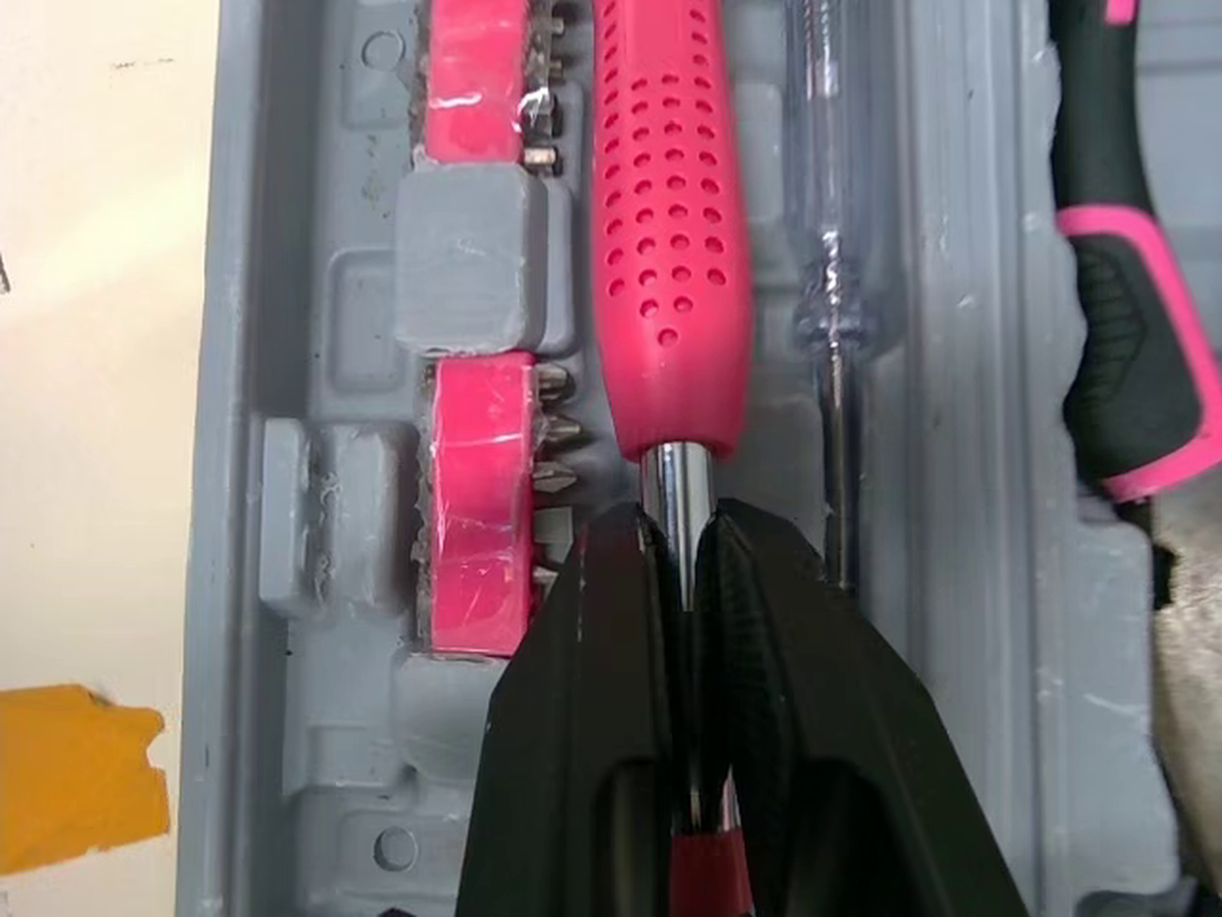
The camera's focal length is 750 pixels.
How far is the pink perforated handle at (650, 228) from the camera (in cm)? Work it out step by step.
Real size ≈ 2.2 cm
Edges: (593, 231), (746, 224)
Size in pixels = √((746 − 593)² + (231 − 224)²) = 153 px
Depth = focal length × real size / size in pixels = 750 × 2.2 / 153 = 10.8 cm
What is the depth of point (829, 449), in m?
0.116
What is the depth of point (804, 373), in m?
0.117
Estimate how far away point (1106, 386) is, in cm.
10.8
